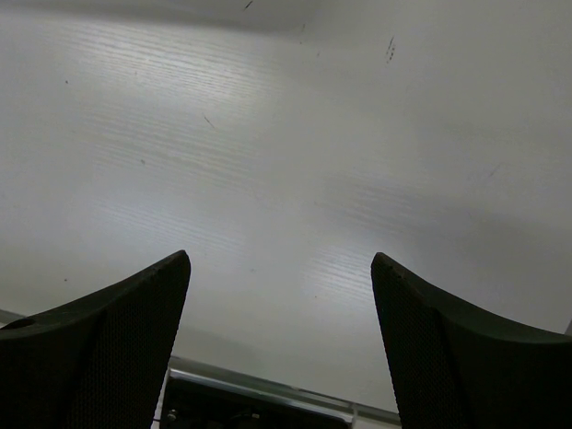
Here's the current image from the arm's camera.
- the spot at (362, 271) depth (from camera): 13.2 in.
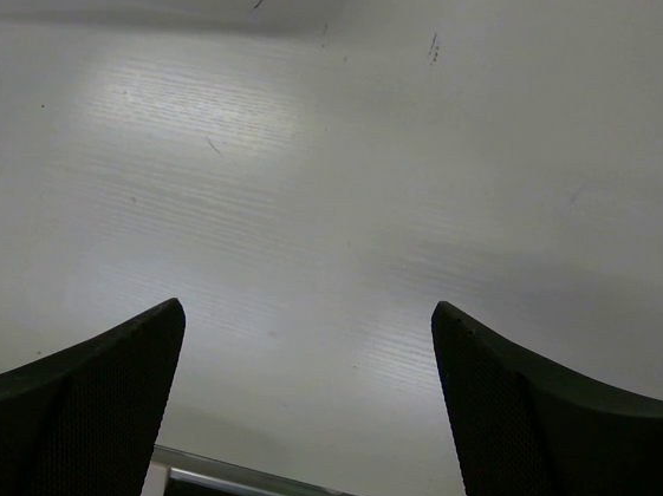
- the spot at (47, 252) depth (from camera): 13.8 in.
